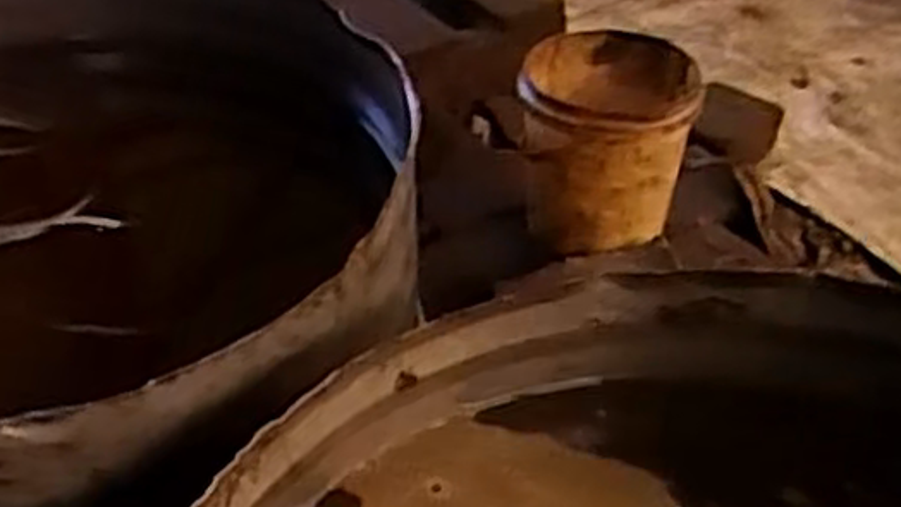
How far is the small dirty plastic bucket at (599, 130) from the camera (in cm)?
105.0
